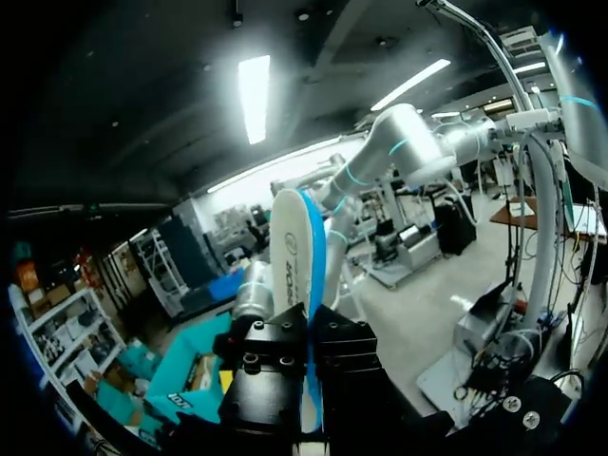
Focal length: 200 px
what is distance of the point at [235, 127] to the camera
(in m) Just the number.
Answer: 3.25
The point at [258, 164] is how far from the camera? (in m) Just the number.
Answer: 4.70
Depth estimate for the point at [305, 137], please. (in m) Just the number.
Answer: 4.61
Could you check if the point at [401, 272] is closer to the camera than 1.2 meters? Return a boolean.
Answer: false
Give the depth of the point at [240, 72] relative to the camera. (in m) Just the number.
Answer: 1.28
Please tell me whether the point at [377, 232] or the point at [301, 146] is farther from the camera.
Answer: point at [301, 146]
Estimate, in the real 3D scene, the distance from the point at [240, 72] to the point at [301, 146]. (in m) Just the number.
Answer: 3.51
Distance of the point at [377, 232] relative to the point at [401, 272]? (in m) Just the number.
Answer: 0.68
